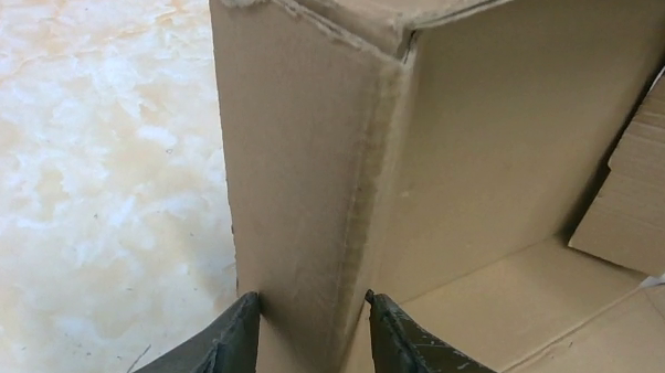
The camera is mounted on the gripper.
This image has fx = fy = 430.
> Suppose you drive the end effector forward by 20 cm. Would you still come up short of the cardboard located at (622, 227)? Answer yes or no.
No.
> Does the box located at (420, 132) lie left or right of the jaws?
Right, I think.
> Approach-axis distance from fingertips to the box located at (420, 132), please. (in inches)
About 2.5 in, forward only.
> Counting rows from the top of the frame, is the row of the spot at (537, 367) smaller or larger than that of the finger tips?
The row number is larger for the spot at (537, 367).
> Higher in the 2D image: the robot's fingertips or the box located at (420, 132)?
In the 2D image, the box located at (420, 132) appears higher than the robot's fingertips.
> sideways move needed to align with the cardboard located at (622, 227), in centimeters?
About 19.6 cm right.
